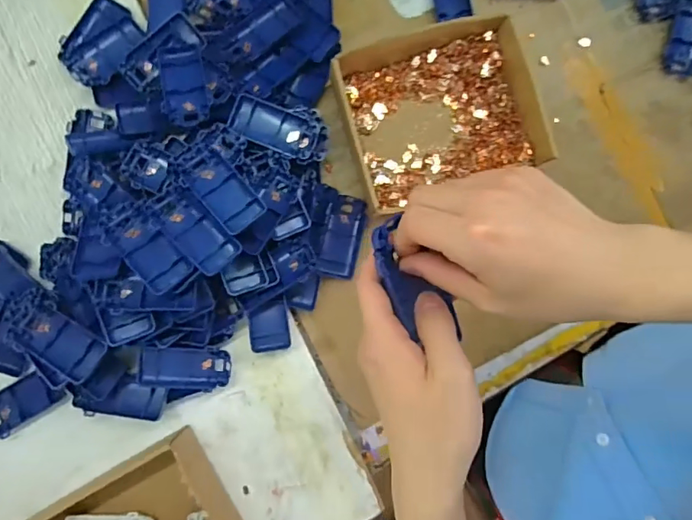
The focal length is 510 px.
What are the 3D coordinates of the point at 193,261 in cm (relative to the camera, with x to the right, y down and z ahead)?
(-14.5, 0.1, 49.6)

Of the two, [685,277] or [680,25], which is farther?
[680,25]

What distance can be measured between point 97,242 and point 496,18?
0.478m

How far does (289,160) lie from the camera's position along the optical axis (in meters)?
0.561

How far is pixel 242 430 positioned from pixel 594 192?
50.5 centimetres

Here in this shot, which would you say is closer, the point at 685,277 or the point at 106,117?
the point at 685,277

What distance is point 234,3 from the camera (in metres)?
0.580

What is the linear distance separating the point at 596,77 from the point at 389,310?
0.482 metres

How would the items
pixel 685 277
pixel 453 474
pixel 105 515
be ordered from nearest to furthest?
1. pixel 685 277
2. pixel 453 474
3. pixel 105 515

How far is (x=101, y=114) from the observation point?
58.9cm

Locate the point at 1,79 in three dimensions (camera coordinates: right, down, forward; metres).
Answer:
(-0.395, -0.207, 0.597)

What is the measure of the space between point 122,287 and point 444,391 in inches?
14.34

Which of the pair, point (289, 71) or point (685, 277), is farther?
point (289, 71)

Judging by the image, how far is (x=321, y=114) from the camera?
60.6cm

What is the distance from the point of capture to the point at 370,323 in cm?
30.4

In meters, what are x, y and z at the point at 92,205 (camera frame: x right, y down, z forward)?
(-0.270, -0.058, 0.554)

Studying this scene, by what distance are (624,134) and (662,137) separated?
0.051 meters

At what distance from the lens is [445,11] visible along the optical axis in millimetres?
611

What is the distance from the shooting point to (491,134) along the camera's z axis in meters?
0.603

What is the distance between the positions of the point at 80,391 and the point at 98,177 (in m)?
0.225

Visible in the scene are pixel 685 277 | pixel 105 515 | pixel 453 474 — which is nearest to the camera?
pixel 685 277

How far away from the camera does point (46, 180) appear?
59.6 cm

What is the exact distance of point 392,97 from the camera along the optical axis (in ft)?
1.986
